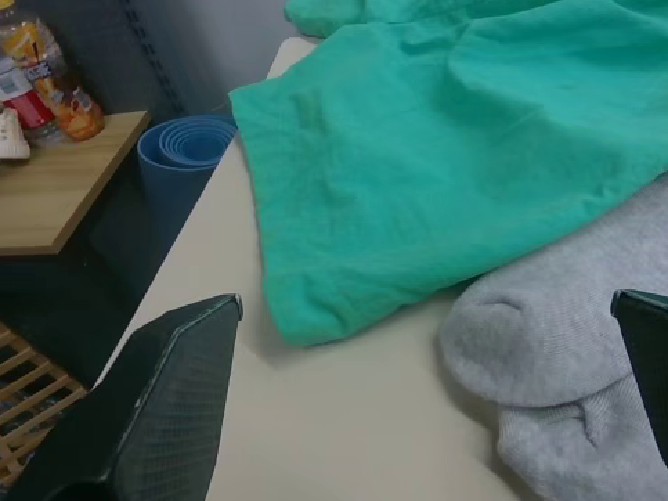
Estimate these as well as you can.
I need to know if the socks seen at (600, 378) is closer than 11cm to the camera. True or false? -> False
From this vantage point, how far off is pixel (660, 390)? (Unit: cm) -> 8.4cm
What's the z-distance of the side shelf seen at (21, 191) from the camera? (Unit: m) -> 0.889m
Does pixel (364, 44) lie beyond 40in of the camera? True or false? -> False
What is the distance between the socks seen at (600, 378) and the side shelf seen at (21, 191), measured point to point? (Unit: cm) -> 93.6cm
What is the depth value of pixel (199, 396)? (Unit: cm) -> 8.1cm
